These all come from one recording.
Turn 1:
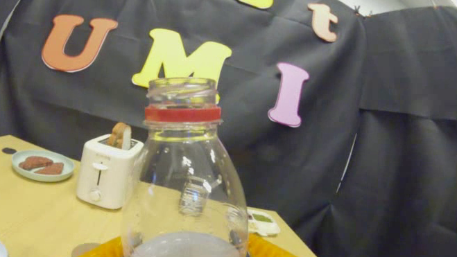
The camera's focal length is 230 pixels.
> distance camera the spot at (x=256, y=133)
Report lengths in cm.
Approx. 89.3 cm
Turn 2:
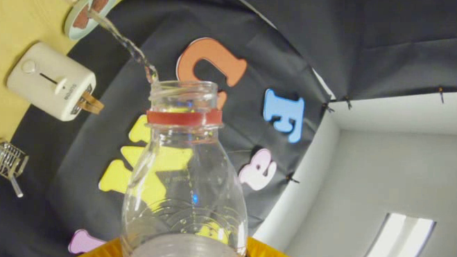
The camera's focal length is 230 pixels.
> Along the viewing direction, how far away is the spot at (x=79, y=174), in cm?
Approx. 65.3 cm
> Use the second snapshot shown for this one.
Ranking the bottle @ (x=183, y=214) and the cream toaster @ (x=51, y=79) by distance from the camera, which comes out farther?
The cream toaster
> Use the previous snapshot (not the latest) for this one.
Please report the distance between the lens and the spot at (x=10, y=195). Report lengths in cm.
Approx. 29.8 cm
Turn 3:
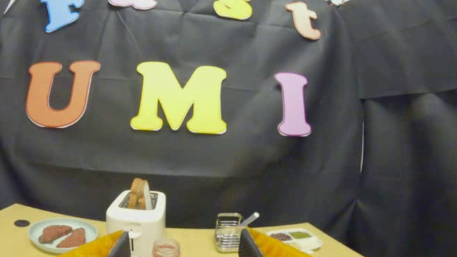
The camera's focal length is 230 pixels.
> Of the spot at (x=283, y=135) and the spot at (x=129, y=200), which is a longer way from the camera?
The spot at (x=283, y=135)
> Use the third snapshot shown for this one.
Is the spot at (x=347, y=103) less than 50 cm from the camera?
Nope
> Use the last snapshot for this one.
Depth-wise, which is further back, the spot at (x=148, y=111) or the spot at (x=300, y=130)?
The spot at (x=300, y=130)
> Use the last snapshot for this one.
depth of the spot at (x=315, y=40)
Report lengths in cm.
Approx. 103.9 cm
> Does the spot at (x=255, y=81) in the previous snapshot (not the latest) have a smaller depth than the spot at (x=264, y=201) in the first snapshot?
Nope
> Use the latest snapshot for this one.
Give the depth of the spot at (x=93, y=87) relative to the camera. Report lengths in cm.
Approx. 72.4 cm
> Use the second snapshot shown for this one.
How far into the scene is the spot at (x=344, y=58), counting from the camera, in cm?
Approx. 121.6 cm
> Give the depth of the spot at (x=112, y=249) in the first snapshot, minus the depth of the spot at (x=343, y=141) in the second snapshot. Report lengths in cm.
-206.8 cm
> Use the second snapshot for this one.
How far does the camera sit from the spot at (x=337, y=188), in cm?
Approx. 189.8 cm
